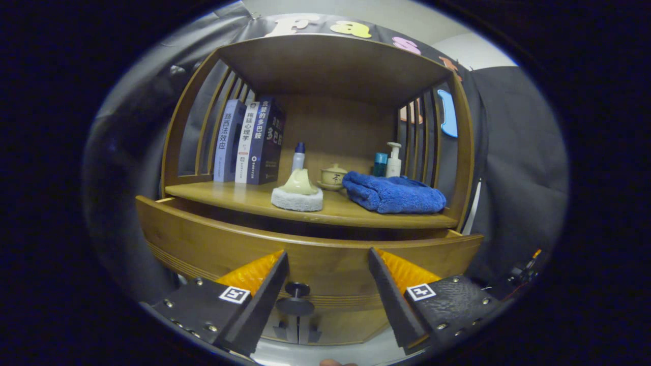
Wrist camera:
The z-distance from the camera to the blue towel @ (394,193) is 240 millimeters.
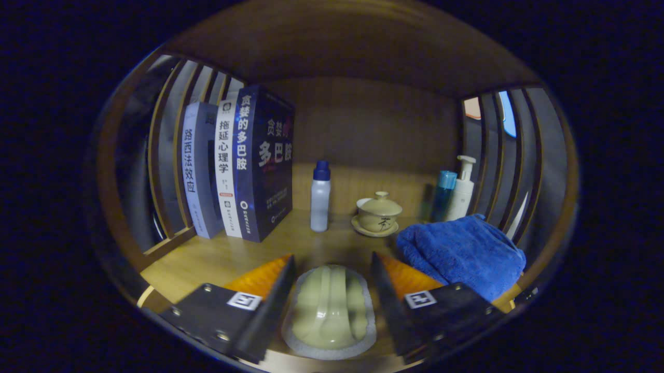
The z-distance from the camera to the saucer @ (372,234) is 272 millimeters.
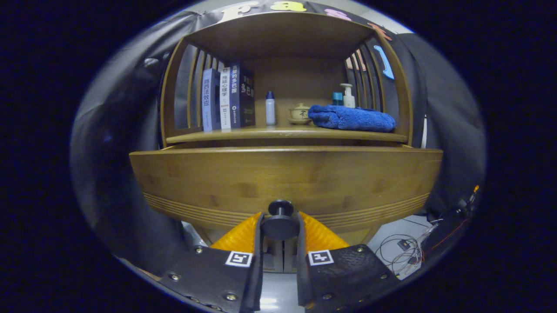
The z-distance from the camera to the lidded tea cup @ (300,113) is 428 millimeters.
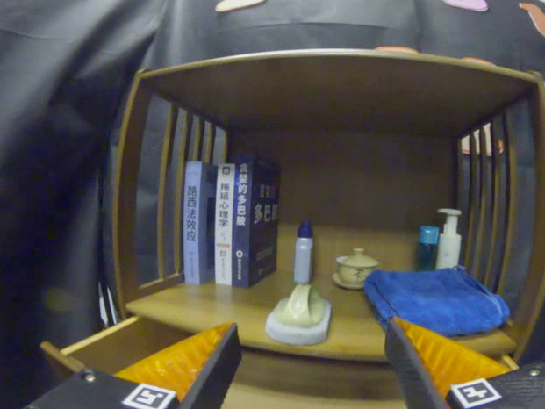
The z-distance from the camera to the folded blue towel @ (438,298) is 302 millimeters.
